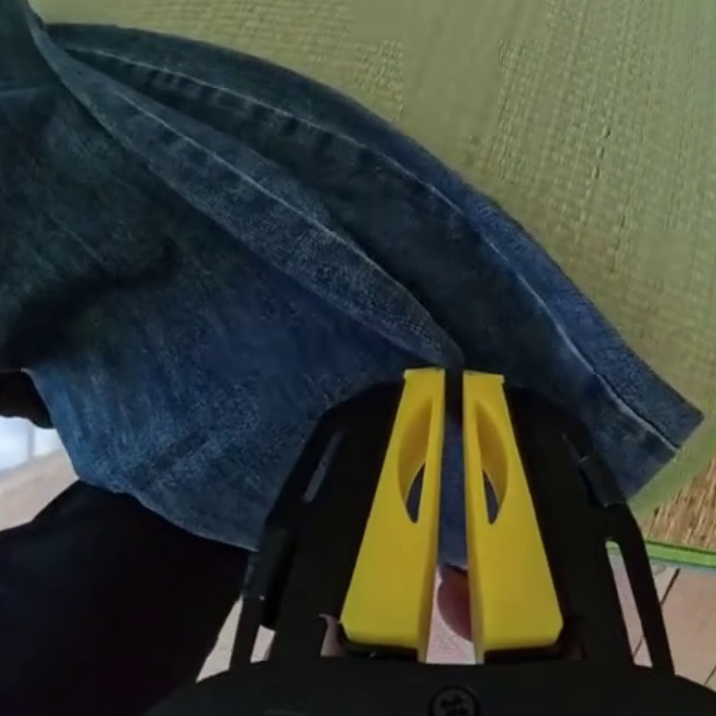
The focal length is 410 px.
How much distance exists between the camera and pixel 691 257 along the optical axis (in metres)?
0.220

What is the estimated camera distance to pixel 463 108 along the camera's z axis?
240 millimetres

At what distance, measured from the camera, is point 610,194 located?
0.228 m

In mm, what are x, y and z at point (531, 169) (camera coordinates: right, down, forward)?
(105, -123, 235)

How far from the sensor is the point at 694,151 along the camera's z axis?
21.6cm

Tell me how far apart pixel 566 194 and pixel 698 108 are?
15.1cm

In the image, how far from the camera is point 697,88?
212 mm

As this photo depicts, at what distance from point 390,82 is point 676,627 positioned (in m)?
1.367

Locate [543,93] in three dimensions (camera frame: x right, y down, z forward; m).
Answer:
(0.115, -0.184, 0.231)

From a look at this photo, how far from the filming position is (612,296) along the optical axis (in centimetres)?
23.0

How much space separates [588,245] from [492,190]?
0.233 feet

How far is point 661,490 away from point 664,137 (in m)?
0.257

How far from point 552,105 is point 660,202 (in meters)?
0.100

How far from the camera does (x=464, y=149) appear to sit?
240 millimetres

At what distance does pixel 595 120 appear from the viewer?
8.94 inches

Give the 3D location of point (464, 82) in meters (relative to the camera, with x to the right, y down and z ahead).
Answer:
(0.061, -0.185, 0.239)

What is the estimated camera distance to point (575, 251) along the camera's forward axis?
233mm

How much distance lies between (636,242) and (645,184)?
45 mm
